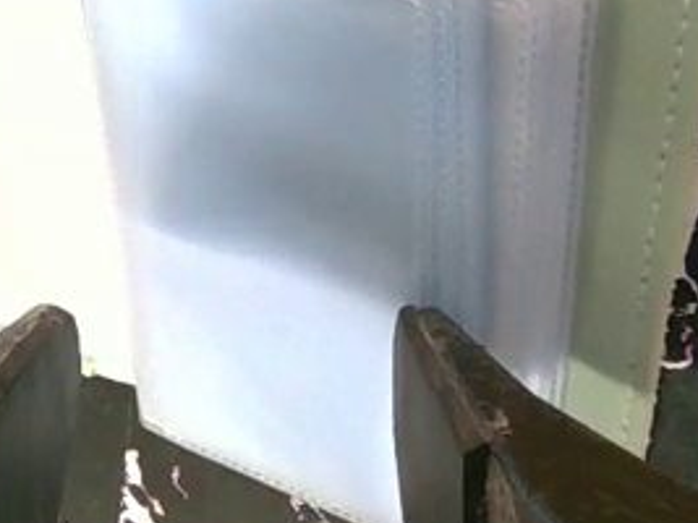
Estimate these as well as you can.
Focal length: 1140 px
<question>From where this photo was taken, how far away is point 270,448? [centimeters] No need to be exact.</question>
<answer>It's about 19 centimeters away.</answer>
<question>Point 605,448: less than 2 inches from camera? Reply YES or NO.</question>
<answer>NO</answer>
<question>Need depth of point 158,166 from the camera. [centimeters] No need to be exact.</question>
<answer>The camera is 17 centimeters from point 158,166.</answer>
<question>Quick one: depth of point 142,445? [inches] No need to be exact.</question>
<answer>The depth is 9 inches.</answer>
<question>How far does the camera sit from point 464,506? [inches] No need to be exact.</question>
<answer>The depth is 4 inches.</answer>
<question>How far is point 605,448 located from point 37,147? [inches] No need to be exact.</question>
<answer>Around 5 inches, point to point.</answer>
